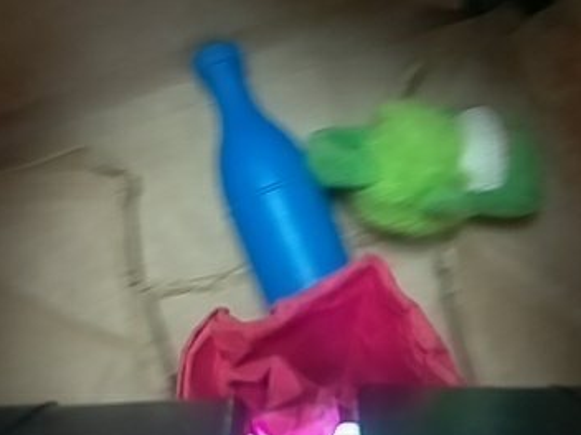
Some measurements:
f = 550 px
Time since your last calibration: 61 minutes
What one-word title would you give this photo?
Colorful

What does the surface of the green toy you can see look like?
It looks soft and fuzzy.

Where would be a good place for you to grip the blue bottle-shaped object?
Around its narrow neck

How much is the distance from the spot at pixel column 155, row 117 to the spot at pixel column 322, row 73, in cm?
6 centimetres.

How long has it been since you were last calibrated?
It has been 61 minutes since my last calibration.

